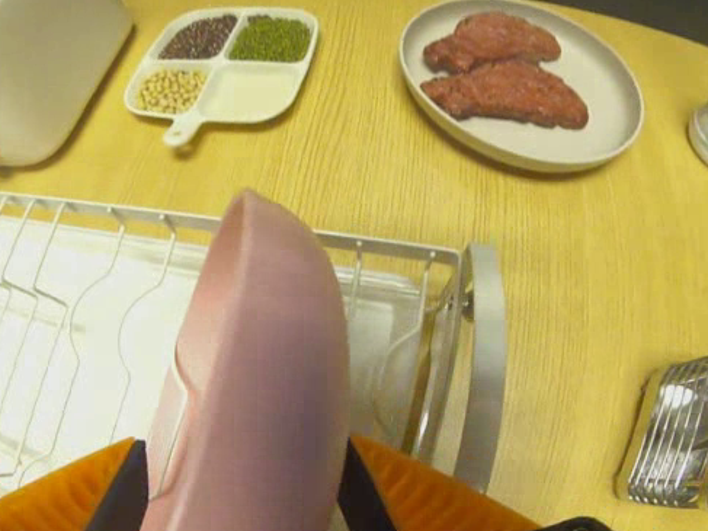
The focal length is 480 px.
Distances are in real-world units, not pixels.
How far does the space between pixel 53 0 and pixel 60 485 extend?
1.317 ft

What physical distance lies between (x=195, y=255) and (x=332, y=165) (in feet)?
0.400

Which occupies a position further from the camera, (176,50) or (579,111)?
(176,50)

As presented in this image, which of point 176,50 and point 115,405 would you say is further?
point 176,50

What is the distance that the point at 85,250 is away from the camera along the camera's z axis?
0.977ft

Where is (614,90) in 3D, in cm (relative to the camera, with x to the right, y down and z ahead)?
(23.3, -16.4, 33.9)

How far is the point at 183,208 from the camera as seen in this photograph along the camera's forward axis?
322 mm

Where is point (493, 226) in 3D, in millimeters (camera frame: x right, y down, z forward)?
(95, -29, 312)

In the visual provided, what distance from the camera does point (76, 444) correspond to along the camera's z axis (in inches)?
9.67

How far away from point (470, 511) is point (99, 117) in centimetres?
43.8

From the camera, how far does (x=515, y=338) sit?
0.914ft

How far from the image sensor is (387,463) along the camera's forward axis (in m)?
0.128

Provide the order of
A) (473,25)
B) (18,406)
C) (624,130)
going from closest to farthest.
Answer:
(18,406) → (624,130) → (473,25)

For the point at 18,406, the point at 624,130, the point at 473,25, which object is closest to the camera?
the point at 18,406

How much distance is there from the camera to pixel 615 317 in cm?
28.0

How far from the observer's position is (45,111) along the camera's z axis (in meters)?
0.314

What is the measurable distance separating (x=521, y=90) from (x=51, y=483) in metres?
0.383

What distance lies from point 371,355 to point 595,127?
264 mm

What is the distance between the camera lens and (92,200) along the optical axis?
330 millimetres

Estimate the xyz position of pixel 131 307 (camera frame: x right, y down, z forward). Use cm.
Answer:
(-14.2, 3.2, 28.1)

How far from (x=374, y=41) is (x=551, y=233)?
254 millimetres

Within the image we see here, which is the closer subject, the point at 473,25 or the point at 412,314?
the point at 412,314

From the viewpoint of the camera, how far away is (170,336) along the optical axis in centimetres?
27.4
